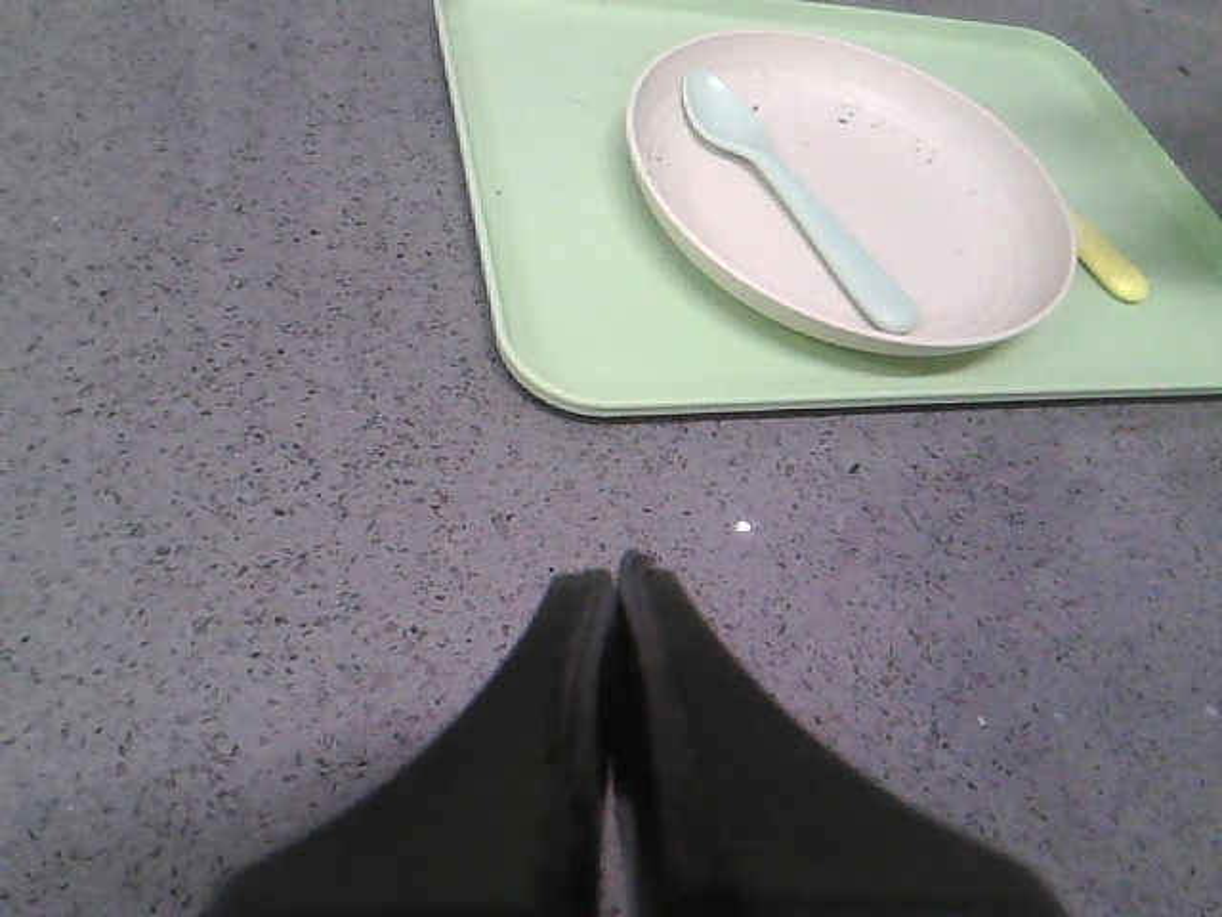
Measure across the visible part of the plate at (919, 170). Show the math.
Physical size ~ 19.4 cm
Opposite edges: (635, 89), (1059, 301)
Size in the image = sqrt((1059 - 635)**2 + (301 - 89)**2) = 474 px
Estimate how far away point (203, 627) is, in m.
0.251
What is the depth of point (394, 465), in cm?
29.3
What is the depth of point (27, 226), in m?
0.317
